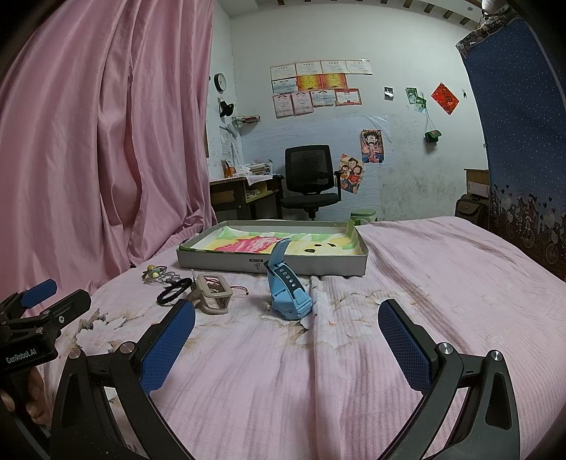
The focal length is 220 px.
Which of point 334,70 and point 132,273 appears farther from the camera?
point 334,70

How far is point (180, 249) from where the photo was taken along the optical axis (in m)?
0.372

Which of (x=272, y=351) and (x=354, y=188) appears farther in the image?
(x=354, y=188)

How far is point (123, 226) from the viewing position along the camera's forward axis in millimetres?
618

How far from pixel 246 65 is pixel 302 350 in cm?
281.9

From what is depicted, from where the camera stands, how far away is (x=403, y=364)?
71 mm

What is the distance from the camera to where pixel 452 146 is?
5.874 feet

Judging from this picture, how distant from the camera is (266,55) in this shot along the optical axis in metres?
1.870

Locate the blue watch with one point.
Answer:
(287, 293)

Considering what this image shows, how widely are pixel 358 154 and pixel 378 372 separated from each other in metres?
2.273

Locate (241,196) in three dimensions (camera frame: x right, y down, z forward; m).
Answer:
(-0.240, -0.236, 1.191)

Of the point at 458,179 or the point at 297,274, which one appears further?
the point at 458,179

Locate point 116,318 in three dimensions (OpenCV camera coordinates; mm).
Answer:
(-207, 98, 194)

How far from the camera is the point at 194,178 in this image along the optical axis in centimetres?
107.3

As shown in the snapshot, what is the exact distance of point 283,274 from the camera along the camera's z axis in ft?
0.831

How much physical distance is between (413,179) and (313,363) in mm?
2433

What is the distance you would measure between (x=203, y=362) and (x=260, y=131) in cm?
237.2

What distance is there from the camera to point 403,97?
1764 mm
